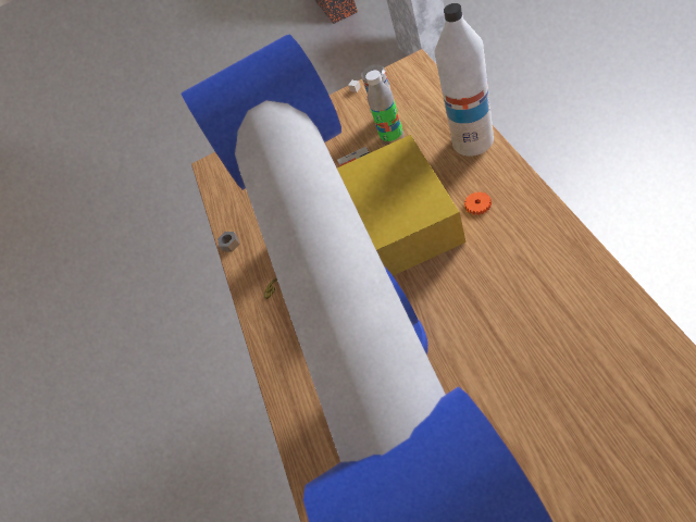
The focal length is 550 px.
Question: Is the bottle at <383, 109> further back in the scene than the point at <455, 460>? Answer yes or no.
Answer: Yes.

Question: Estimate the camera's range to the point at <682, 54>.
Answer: About 2295mm.

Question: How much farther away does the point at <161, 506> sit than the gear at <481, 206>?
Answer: About 809mm.

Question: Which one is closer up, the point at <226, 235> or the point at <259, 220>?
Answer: The point at <259, 220>.

